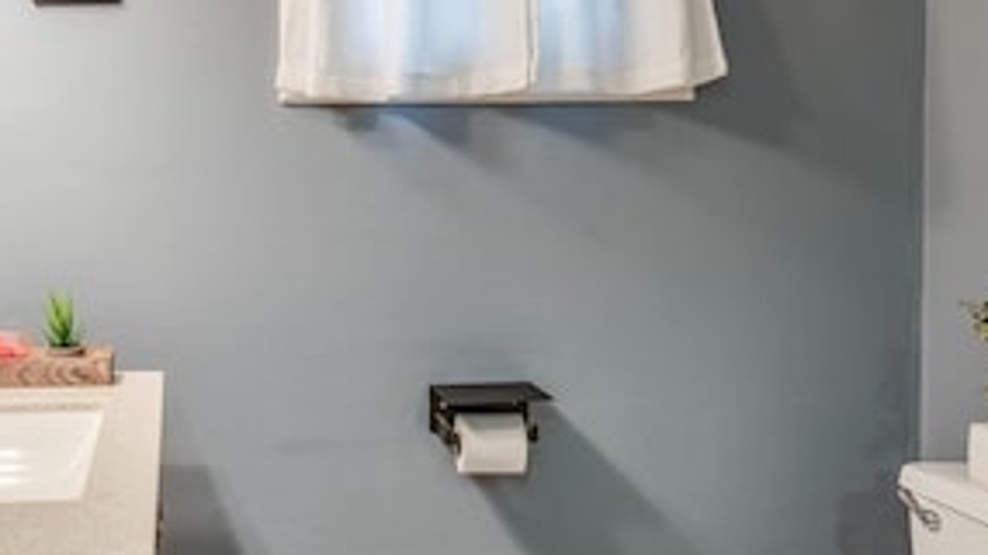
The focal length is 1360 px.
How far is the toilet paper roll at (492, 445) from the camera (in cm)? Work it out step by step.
Edges: (455, 445), (531, 445)
True span ~ 12.7 cm
Span in the image = 531 - 455 = 76 px
Distance = focal length * true span / span in the image = 1360 * 12.7 / 76 = 227.3 cm
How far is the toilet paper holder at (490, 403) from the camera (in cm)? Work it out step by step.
Edges: (427, 403), (552, 400)
True span ~ 21.6 cm
Span in the image = sqrt((552 - 427)**2 + (403 - 400)**2) = 125 px
Distance = focal length * true span / span in the image = 1360 * 21.6 / 125 = 235.0 cm
